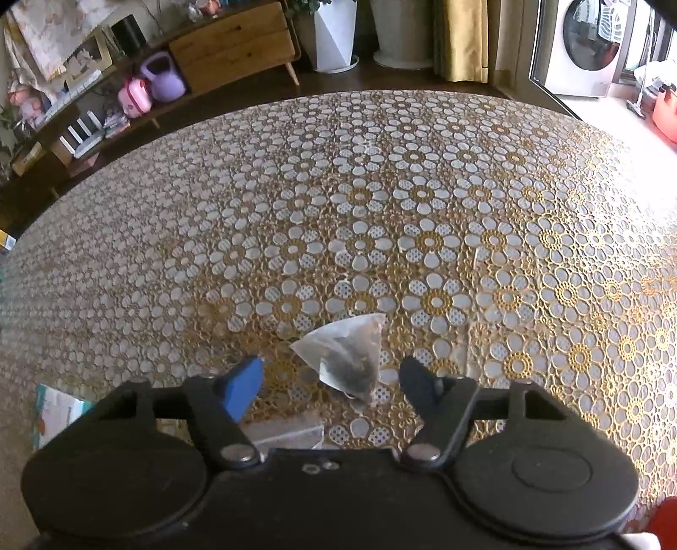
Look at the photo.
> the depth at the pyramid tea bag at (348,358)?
16.2 centimetres
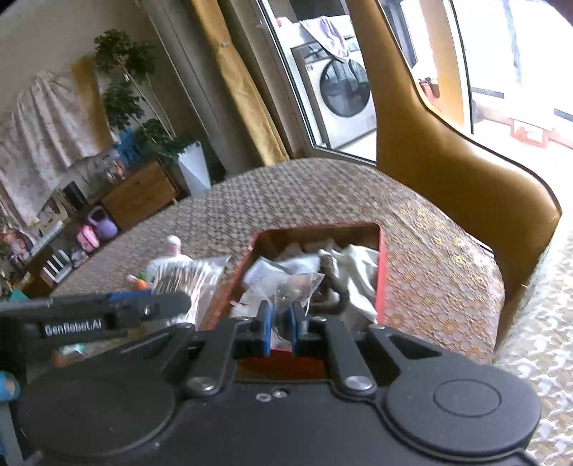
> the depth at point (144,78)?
141.7 centimetres
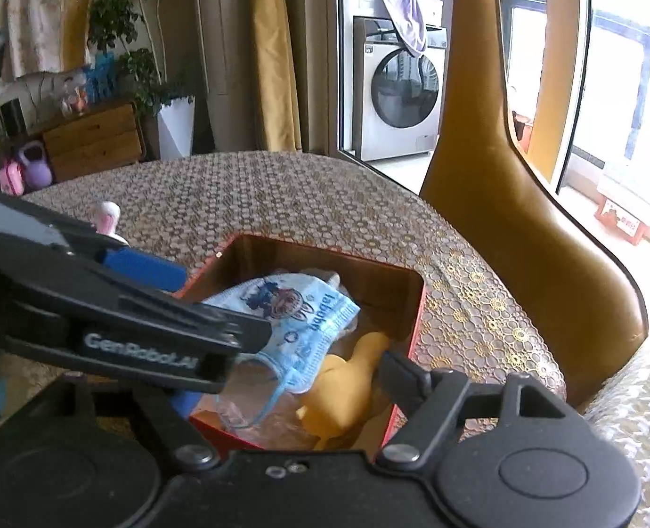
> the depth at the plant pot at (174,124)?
160.0 centimetres
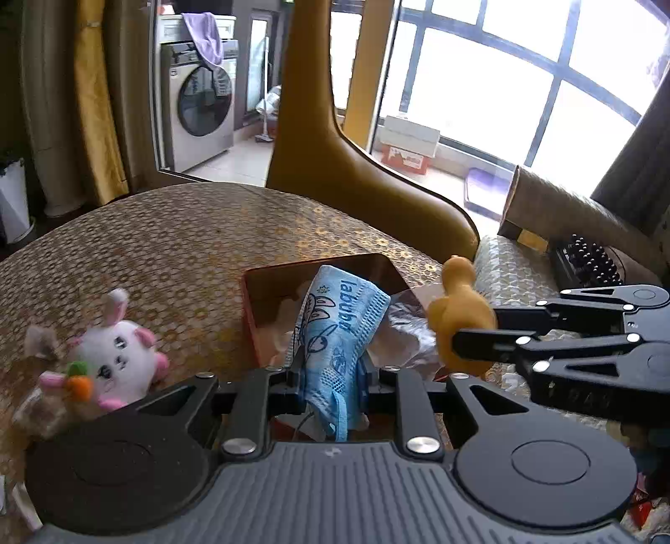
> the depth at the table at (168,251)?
42.7 centimetres
